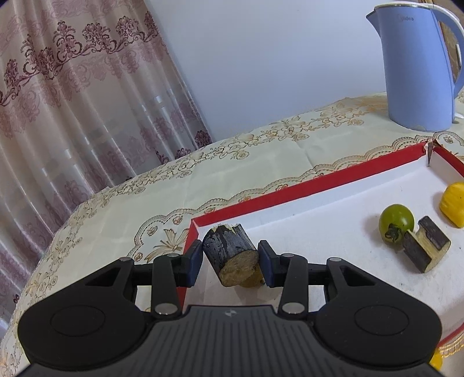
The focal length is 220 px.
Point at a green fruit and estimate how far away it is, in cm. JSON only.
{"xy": [397, 219], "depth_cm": 13.8}
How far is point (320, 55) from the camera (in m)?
0.791
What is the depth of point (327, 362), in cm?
3.8
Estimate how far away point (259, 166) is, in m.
0.352
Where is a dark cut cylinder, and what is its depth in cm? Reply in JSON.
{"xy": [231, 253], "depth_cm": 12.8}
